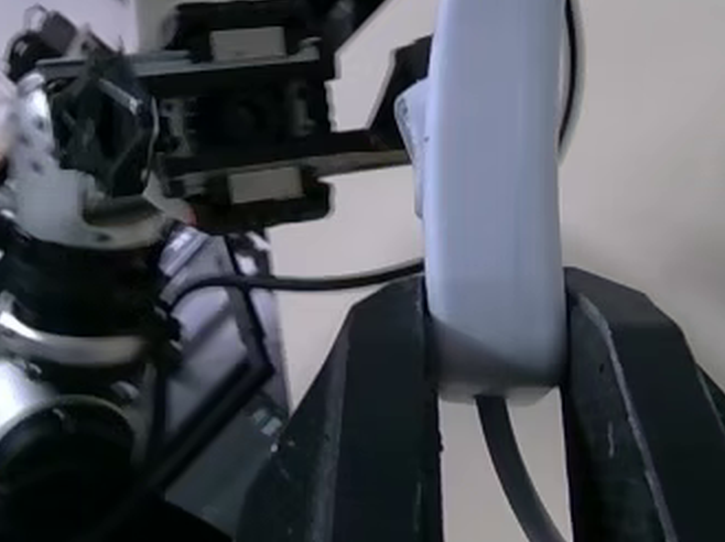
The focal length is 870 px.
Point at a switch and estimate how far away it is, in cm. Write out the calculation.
Location: (492, 135)
Endpoints: (424, 147), (556, 149)
Size in pixels = √((556 - 424)² + (149 - 147)²) = 132 px
Real size ≈ 1.4 cm
Depth = focal length · real size / size in pixels = 870 · 1.4 / 132 = 9.2 cm
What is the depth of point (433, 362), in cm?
8.3
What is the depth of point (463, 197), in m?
0.087
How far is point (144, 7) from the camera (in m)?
0.226
